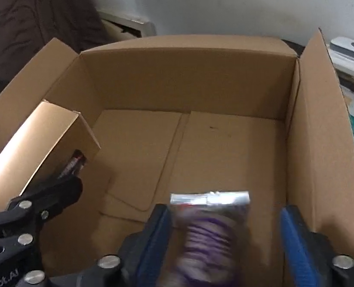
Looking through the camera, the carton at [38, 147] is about 14.4 centimetres away.
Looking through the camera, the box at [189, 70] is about 25.5 centimetres away.
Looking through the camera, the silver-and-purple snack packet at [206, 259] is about 15.6 centimetres away.
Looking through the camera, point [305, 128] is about 16.8 centimetres away.
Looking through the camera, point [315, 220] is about 11.7 centimetres away.
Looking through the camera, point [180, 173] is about 24.8 centimetres away.
